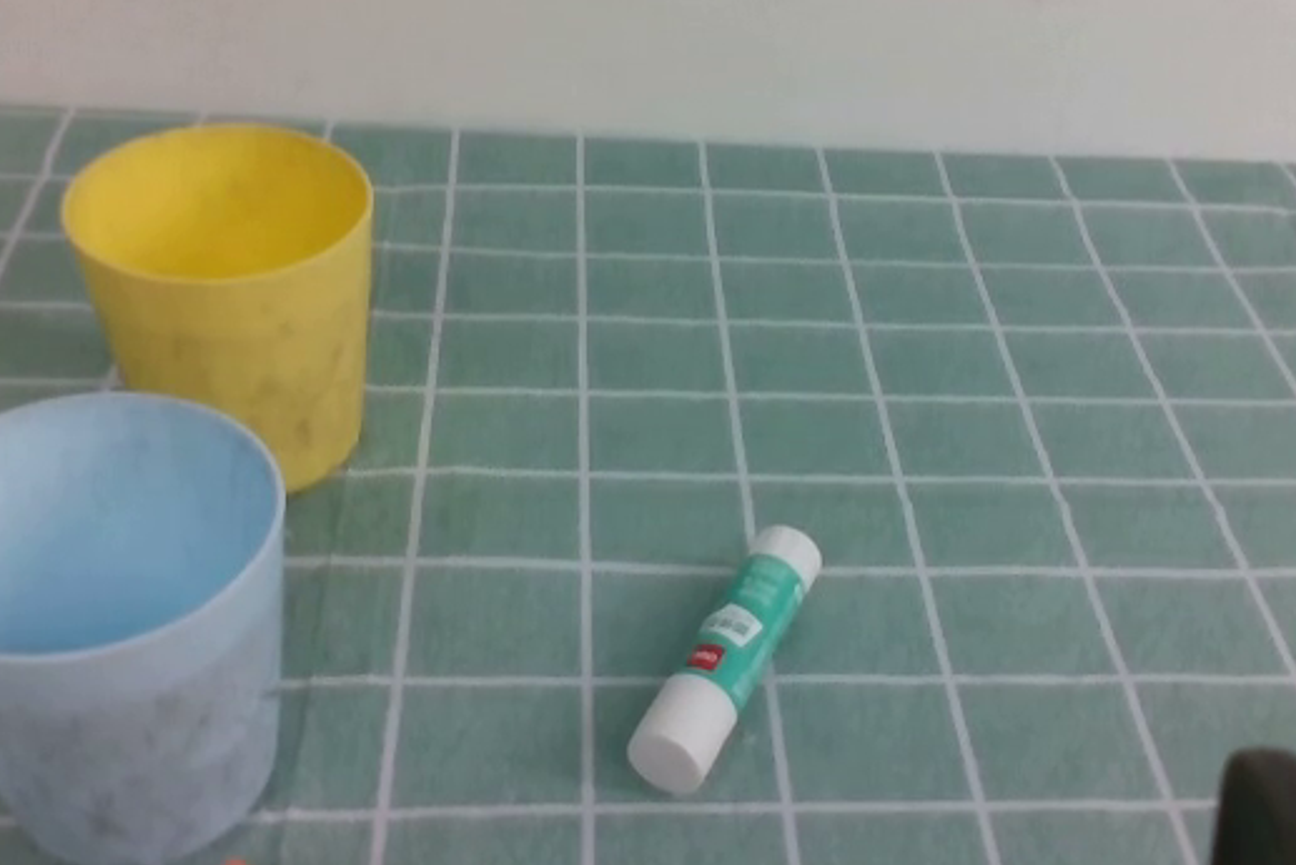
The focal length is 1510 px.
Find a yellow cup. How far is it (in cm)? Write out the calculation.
Location: (229, 292)
Opposite edges: (94, 302), (369, 309)
Span in pixels = √((369 - 94)² + (309 - 302)²) = 275 px
Physical span ≈ 7.2 cm
Depth = focal length × physical span / span in pixels = 1510 × 7.2 / 275 = 39.5 cm
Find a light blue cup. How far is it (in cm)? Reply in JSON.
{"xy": [99, 615], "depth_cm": 37.4}
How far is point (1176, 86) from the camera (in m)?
0.657
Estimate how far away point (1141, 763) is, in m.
0.418
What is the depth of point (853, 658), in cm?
43.4
